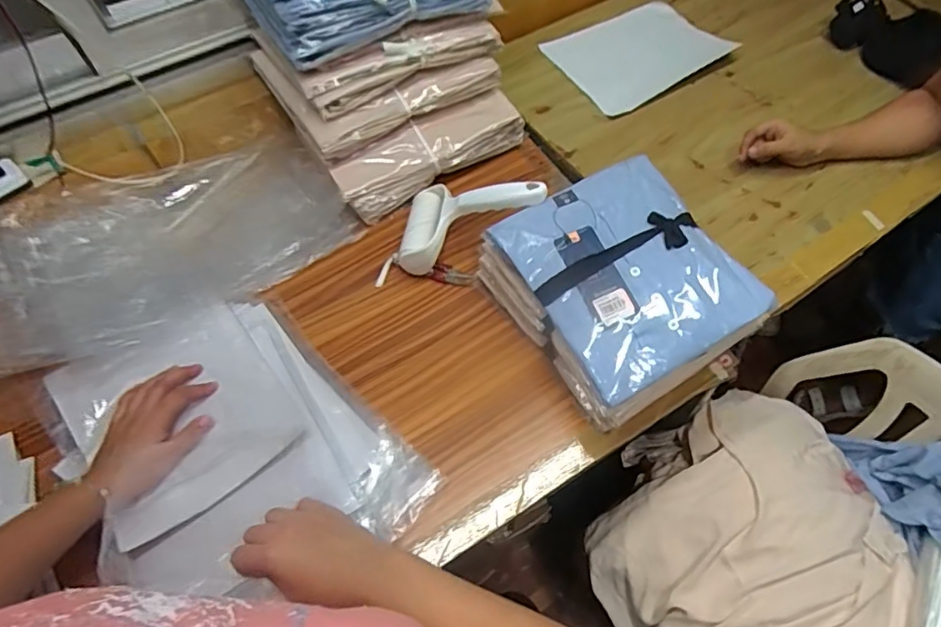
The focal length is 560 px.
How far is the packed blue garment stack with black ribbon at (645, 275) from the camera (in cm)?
63.3
